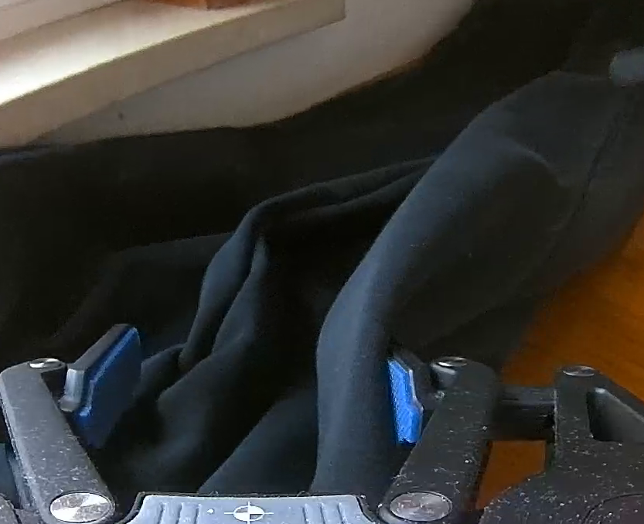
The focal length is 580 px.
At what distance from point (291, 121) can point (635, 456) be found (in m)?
0.41

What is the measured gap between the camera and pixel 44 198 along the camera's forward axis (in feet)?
0.84

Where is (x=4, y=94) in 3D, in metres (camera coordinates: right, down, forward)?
(-0.164, -0.085, 0.262)

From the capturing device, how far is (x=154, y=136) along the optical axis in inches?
12.38

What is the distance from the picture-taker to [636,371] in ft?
0.83

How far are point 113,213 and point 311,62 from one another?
25.5cm

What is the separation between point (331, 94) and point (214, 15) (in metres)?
0.17

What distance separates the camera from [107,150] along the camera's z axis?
0.939 feet

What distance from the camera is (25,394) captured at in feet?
0.27

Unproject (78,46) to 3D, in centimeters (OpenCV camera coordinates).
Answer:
(-14.7, -13.0, 31.6)

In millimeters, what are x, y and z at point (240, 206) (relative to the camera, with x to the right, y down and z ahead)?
(-47, -32, 335)

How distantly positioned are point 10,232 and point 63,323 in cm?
4.9

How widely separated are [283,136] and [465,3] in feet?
1.19

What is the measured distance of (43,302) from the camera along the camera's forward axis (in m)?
0.24

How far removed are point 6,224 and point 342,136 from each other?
0.826 feet

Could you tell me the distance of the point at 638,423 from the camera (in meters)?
0.08

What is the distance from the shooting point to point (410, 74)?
538 mm

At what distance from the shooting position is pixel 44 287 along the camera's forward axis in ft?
0.81
